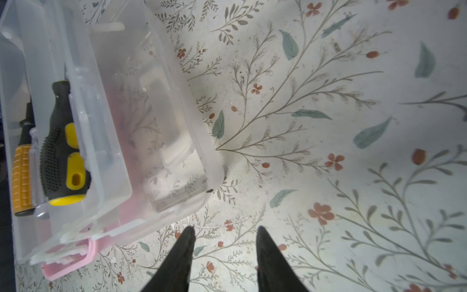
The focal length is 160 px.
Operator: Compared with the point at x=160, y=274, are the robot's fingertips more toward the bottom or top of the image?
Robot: Top.
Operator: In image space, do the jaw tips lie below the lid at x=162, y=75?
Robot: Yes.
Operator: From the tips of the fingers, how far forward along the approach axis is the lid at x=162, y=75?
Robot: Roughly 20.5 centimetres.
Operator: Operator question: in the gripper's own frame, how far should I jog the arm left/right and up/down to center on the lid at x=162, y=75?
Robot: 9.2 centimetres to the left and 6.0 centimetres up.
